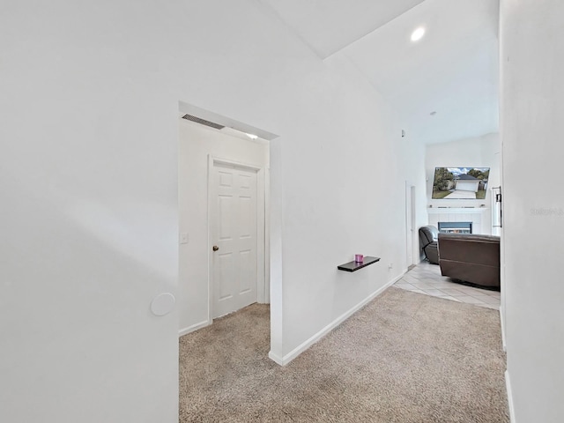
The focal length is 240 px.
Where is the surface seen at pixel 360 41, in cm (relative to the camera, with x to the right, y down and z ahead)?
(92, -198, 280)

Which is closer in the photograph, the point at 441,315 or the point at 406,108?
the point at 441,315

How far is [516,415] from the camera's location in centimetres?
127

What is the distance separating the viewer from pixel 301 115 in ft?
7.63

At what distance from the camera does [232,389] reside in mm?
1785

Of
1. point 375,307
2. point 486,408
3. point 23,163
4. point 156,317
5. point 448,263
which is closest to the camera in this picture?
point 23,163

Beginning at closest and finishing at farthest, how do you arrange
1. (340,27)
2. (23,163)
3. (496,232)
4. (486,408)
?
(23,163)
(486,408)
(340,27)
(496,232)

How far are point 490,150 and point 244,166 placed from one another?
7.11m

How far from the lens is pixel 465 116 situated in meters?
5.34

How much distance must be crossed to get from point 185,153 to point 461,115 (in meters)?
5.83

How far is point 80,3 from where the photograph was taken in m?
1.11

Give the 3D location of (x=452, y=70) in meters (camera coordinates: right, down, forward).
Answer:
(2.51, -2.09, 3.54)

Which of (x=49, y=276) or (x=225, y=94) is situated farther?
(x=225, y=94)

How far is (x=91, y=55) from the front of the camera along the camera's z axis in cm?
113

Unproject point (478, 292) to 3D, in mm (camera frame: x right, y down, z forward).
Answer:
(3280, 1343, 4000)

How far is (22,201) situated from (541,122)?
1.82 m

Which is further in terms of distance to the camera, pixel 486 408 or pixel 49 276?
pixel 486 408

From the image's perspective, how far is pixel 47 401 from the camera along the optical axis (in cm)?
100

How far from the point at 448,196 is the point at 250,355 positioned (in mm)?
7409

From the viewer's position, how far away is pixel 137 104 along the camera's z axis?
4.14 feet

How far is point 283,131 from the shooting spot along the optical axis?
6.93 feet

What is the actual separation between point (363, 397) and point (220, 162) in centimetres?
275

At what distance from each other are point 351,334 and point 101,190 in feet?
8.48
